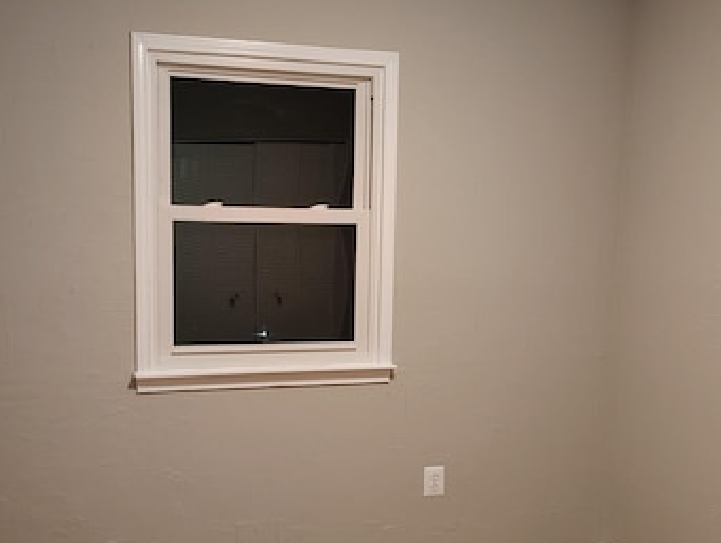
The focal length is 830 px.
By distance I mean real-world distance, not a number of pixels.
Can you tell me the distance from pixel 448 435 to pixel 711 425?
3.25ft

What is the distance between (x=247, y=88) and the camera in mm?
3156

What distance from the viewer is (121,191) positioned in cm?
291

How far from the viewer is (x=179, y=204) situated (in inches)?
120

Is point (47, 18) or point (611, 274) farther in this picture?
point (611, 274)

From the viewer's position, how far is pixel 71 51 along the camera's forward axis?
284cm

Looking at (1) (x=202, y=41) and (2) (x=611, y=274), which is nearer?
(1) (x=202, y=41)

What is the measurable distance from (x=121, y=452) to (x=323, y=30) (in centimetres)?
172

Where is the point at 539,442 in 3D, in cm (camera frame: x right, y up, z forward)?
(77, -74, 357)

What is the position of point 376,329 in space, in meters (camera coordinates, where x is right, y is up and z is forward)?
(0.06, -0.23, 3.29)

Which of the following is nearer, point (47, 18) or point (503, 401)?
point (47, 18)

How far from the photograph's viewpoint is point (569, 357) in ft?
11.8

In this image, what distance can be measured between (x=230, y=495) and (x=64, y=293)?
3.21ft

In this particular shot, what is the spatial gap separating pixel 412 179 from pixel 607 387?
4.22 ft

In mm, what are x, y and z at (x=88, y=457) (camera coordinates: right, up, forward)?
(-987, -671, 2900)

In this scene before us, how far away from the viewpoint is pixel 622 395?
11.9 ft

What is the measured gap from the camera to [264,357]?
3183 millimetres

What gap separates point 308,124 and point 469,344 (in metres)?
1.10

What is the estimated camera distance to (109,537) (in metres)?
2.93

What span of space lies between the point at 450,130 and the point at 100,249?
1429 millimetres

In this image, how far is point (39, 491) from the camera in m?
2.85
